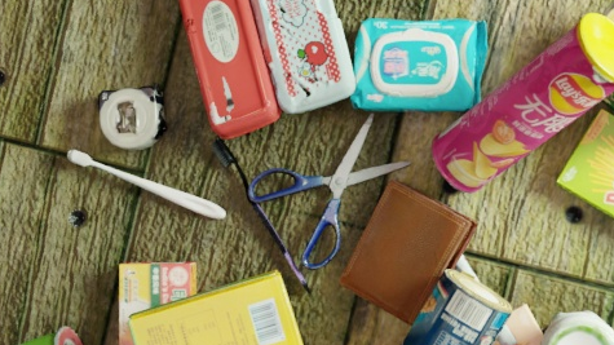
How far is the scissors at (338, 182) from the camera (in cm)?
120.3
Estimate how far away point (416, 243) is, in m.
1.156
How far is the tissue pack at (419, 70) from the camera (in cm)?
117.8
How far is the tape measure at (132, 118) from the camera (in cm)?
123.3
